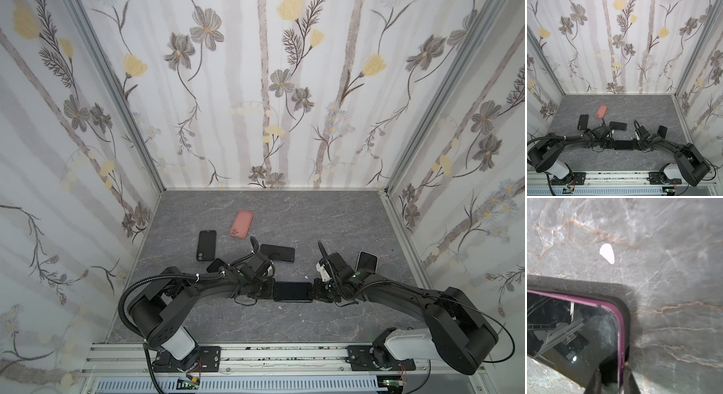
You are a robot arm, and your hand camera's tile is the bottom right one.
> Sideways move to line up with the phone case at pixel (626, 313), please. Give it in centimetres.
1.0 right
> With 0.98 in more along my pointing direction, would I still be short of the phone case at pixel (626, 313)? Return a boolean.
false
